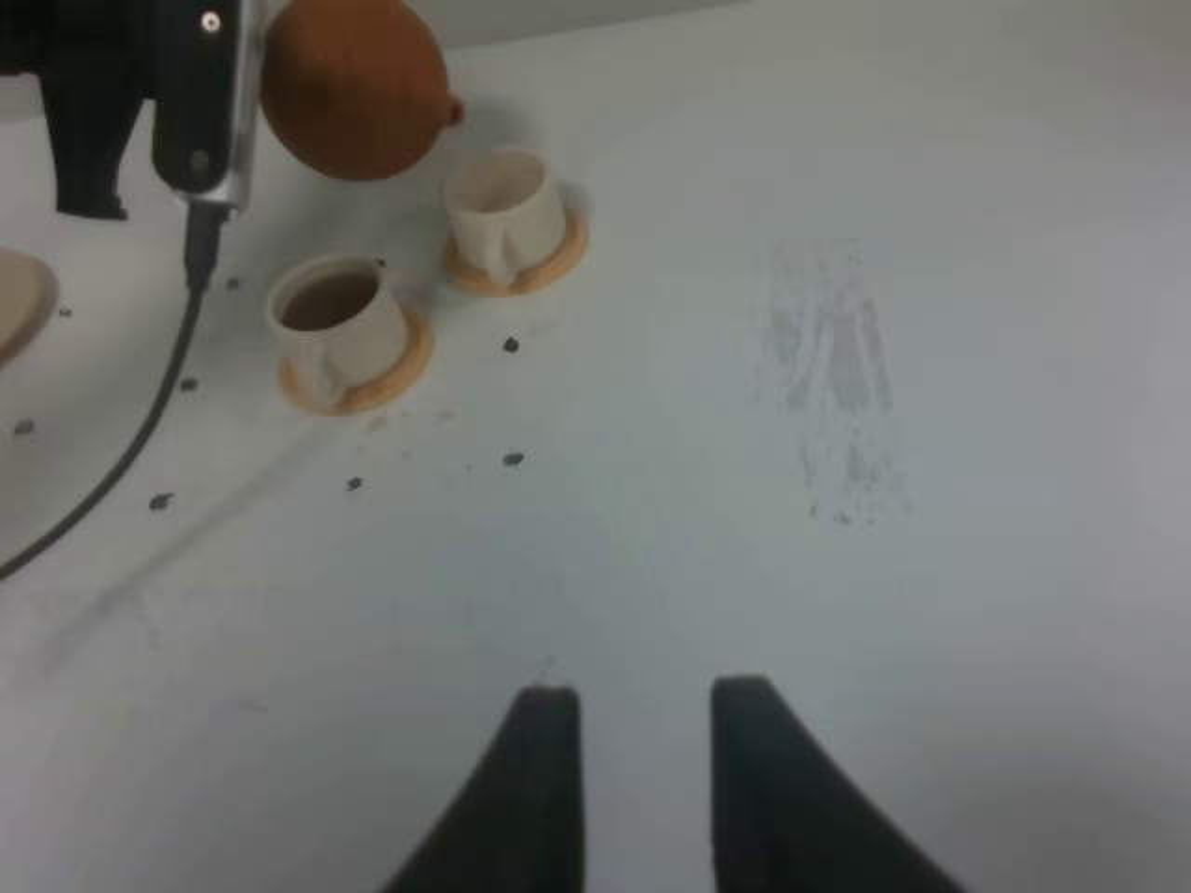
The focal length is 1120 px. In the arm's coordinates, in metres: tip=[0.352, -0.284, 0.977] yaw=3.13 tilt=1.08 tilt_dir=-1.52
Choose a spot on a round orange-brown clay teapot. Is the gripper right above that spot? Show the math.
Round orange-brown clay teapot: pixel (358, 101)
Going straight down, the gripper lands: below the picture
Offset right in the picture ≈ -0.096 m
Offset up in the picture ≈ 0.290 m
Picture right, in the arm's axes = (cos(yaw), sin(yaw)) = (cos(3.13), sin(3.13)) = (-1.000, 0.012)
Picture up, in the arm's axes = (-sin(yaw), cos(yaw)) = (-0.012, -1.000)
Move = offset right * picture right + offset up * picture up = -0.096 * (-1.000, 0.012) + 0.290 * (-0.012, -1.000) = (0.093, -0.291) m
Goal = tip + move = (0.352, -0.284) + (0.093, -0.291) = (0.445, -0.575) m
Distance to move = sqrt(0.093^2 + (-0.291)^2) = 0.305 m
Lined up (within 0.02 m)? 0.305 >= 0.02, so no
